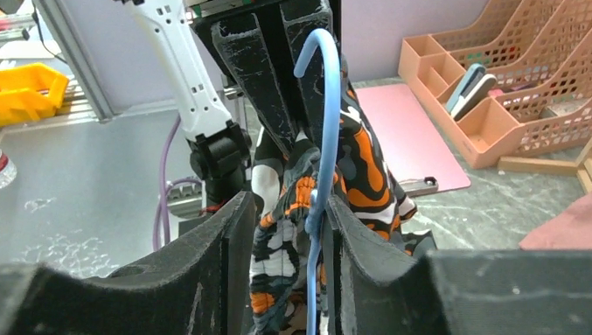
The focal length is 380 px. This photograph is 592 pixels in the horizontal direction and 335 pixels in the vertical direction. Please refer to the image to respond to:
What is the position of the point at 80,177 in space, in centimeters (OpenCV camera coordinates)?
(-39.3, 1.7, 69.8)

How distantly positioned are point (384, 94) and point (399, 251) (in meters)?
0.783

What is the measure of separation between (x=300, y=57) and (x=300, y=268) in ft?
0.324

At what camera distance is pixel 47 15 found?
2.122 feet

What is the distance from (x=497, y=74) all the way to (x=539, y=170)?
0.212m

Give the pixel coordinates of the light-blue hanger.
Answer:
(330,120)

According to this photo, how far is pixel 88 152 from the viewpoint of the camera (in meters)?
0.742

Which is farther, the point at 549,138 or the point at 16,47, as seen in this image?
the point at 16,47

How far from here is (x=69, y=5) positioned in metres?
0.659

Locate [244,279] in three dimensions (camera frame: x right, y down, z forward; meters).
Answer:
(-0.017, 0.038, 0.129)

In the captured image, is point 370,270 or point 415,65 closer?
point 370,270

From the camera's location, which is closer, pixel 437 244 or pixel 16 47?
pixel 437 244

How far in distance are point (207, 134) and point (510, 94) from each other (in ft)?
1.768

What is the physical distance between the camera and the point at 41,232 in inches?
24.37

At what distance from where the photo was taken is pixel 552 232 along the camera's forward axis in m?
0.555

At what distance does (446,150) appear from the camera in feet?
2.294

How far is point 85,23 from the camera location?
2.247 ft

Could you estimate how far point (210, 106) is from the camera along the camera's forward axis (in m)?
0.525
